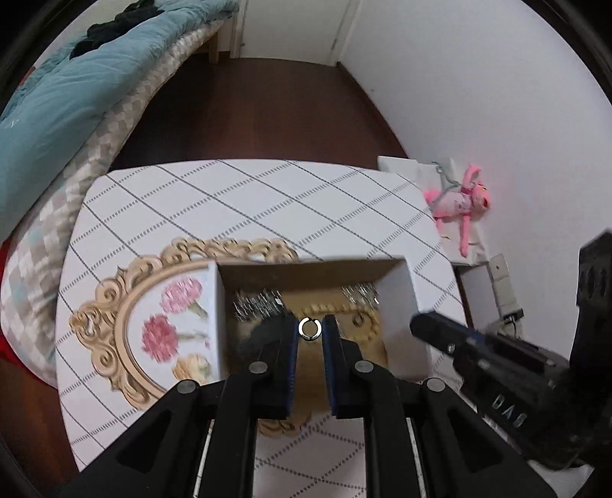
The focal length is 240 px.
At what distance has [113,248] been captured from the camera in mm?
213

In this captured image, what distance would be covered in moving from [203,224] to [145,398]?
8.12 inches

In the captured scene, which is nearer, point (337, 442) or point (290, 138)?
point (337, 442)

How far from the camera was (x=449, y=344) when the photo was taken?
123 millimetres

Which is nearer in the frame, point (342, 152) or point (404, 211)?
point (404, 211)

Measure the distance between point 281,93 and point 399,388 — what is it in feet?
5.172

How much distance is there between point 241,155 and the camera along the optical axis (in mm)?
904

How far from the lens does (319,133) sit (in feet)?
3.542

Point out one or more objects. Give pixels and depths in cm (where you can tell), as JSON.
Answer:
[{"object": "small silver ring", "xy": [309, 329]}, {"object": "ornate floral tray", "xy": [153, 318], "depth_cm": 20.0}, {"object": "wooden bead bracelet", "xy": [376, 326]}, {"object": "teal quilt", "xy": [76, 99]}, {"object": "white grid-pattern cloth", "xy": [248, 199], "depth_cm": 28.3}, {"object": "white cardboard box", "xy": [405, 302], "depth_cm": 21.3}]

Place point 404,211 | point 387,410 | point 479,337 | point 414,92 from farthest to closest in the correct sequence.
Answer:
point 414,92 > point 404,211 > point 479,337 > point 387,410

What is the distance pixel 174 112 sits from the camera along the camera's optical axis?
0.936 m

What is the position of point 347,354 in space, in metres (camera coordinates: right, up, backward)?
(0.016, -0.038, -0.090)

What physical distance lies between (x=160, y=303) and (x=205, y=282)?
0.185 ft

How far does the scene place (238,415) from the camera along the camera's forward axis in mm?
54

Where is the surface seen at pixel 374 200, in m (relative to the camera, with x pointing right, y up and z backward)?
(0.099, 0.088, -0.332)

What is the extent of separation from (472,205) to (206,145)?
1085mm

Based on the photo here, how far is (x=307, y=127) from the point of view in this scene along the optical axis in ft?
3.546

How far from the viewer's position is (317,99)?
1.247 metres
